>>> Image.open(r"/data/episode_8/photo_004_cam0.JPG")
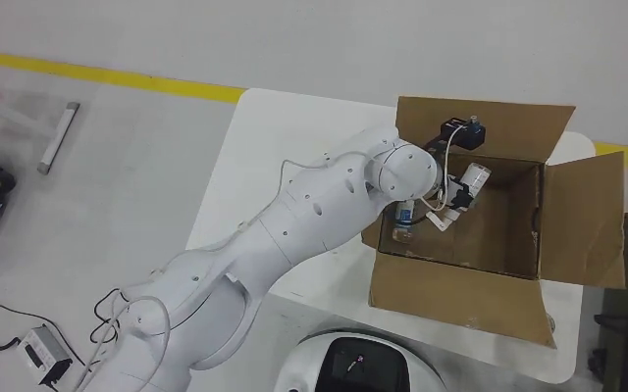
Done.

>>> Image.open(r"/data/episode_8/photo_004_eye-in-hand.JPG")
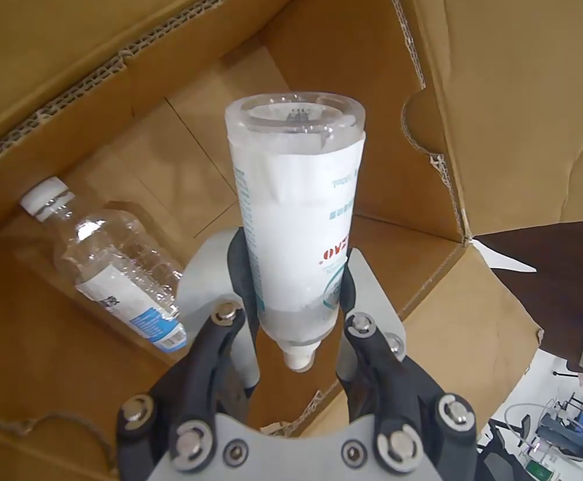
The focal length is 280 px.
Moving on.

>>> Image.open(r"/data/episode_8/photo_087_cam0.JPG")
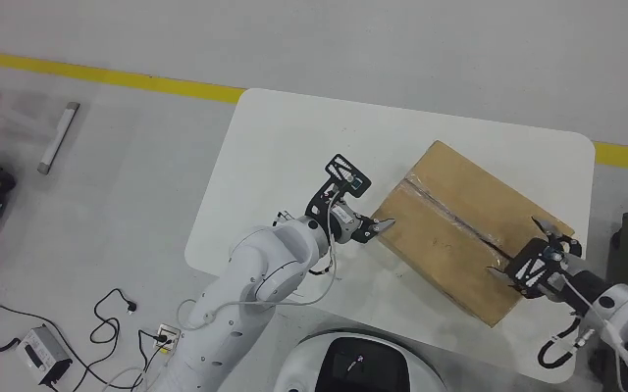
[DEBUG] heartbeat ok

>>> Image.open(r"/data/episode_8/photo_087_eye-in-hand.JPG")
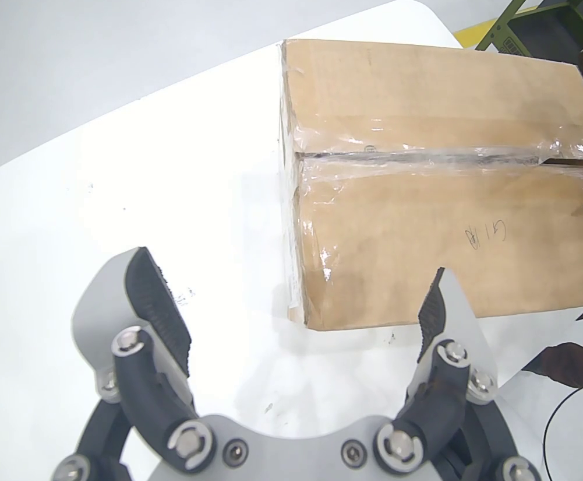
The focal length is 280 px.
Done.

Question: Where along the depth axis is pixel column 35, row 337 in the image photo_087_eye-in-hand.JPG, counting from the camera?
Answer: 31.2 centimetres

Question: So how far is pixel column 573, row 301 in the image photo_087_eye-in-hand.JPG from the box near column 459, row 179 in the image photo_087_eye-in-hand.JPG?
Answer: 13.5 centimetres

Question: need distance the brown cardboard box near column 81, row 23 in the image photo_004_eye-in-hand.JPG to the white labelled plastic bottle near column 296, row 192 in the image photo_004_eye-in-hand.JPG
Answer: 8.7 centimetres

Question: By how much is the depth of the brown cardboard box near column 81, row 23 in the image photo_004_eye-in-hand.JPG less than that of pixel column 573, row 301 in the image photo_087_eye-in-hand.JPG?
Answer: 11.8 centimetres

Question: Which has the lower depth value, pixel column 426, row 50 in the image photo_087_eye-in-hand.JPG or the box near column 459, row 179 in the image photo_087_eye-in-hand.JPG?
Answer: the box near column 459, row 179 in the image photo_087_eye-in-hand.JPG

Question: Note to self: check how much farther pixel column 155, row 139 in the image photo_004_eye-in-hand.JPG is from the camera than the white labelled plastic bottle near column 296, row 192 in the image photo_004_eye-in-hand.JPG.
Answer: 16.6 centimetres

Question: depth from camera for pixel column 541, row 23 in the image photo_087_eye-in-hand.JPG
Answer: 75.5 centimetres

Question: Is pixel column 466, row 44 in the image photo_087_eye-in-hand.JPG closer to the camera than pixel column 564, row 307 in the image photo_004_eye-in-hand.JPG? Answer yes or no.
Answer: no

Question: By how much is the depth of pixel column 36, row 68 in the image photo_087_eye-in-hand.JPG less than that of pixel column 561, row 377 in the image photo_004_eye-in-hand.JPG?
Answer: 213.3 centimetres

